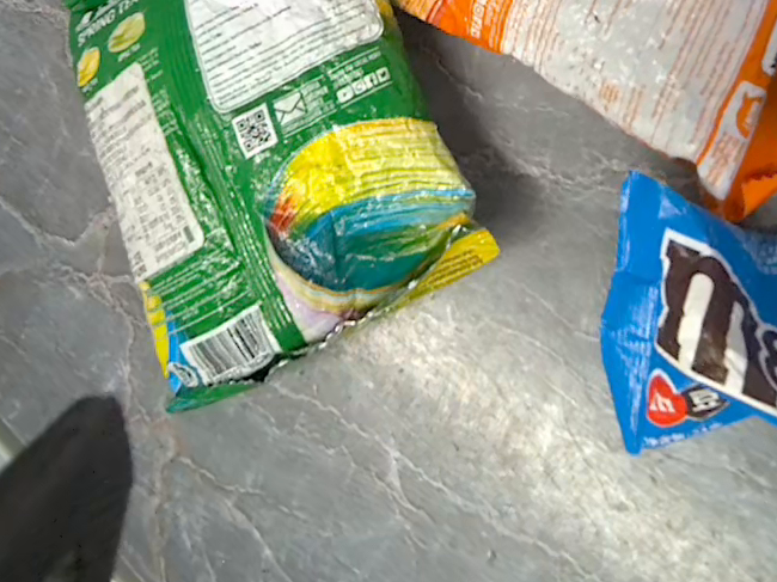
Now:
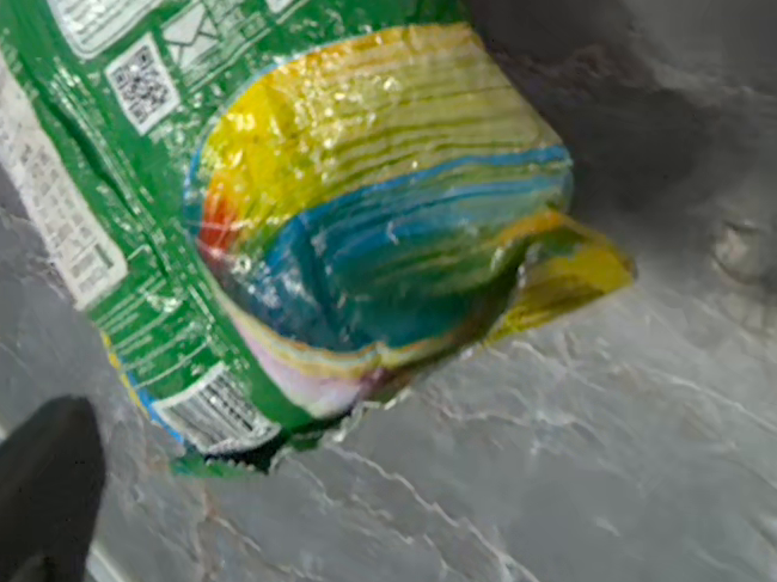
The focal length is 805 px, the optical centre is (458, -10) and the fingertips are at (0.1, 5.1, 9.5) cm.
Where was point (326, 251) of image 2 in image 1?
[342, 230]
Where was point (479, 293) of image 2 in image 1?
[423, 257]
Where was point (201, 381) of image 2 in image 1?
[232, 320]
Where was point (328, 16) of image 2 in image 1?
[369, 107]
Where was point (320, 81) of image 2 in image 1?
[358, 140]
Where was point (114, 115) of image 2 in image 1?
[230, 146]
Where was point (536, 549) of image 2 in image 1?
[418, 444]
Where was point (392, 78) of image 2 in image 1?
[396, 142]
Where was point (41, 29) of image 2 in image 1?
[193, 93]
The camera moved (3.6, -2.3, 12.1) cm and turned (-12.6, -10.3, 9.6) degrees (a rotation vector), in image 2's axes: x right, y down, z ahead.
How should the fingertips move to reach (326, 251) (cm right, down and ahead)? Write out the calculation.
In image 1: (342, 230)
Lens distortion: small
Without the rotation = (342, 230) rotated by (12.6, 10.3, -9.6) degrees = (514, 49)
Shift in y = 49 - 251 = -202 px
Pixels from centre = 49 - (-10) = 59 px
Depth = (focal length × move down - pixels from centre × move ahead) / shift = (805 × (-2.3) - 59 × 12.1) / (-202) = (-1851.5 - 713.9) / (-202) = -2565.4 / (-202) = 12.7 cm
Right of the camera ≈ -2.1 cm
Down from the camera ≈ 3.8 cm
Offset = (right, down, depth) - fingertips = (-2.1, 3.8, 12.7) - (0.1, 5.1, 9.5) = (-2.2, -1.3, 3.2) cm
Between the fingers? no
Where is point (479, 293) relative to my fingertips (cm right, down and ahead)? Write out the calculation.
In image 1: (423, 257)
Lens distortion: small
Without the rotation = (423, 257) rotated by (12.6, 10.3, -9.6) degrees = (596, 64)
Shift in y = 64 - 293 = -229 px
Pixels from centre = 64 - (-10) = 74 px
Depth = (focal length × move down - pixels from centre × move ahead) / shift = (805 × (-2.3) - 74 × 12.1) / (-229) = (-1851.5 - 895.4) / (-229) = -2746.9 / (-229) = 12.0 cm
Right of the camera ≈ 0.3 cm
Down from the camera ≈ 4.2 cm
Offset = (right, down, depth) - fingertips = (0.3, 4.2, 12.0) - (0.1, 5.1, 9.5) = (0.2, -0.9, 2.5) cm
Between the fingers? no
